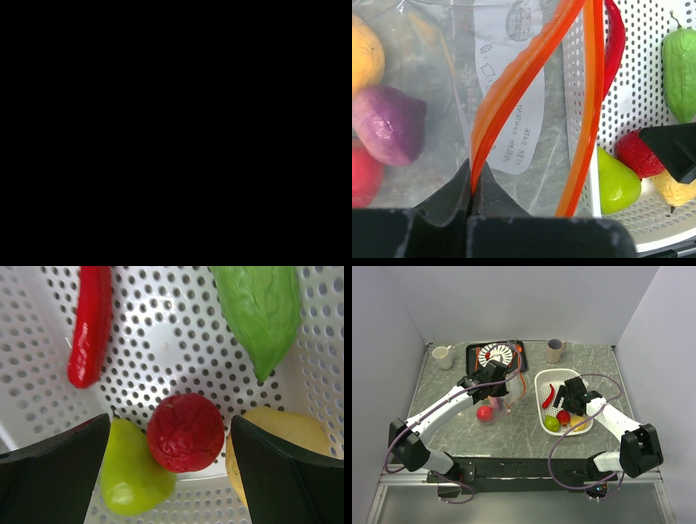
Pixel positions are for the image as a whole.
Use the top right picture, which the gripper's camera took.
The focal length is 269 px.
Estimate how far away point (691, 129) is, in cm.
26.4
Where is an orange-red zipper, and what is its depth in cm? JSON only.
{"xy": [524, 80], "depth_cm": 11.5}
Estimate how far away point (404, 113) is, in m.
0.230
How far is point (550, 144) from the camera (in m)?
0.365
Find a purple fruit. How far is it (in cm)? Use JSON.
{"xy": [387, 121], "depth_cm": 21.7}
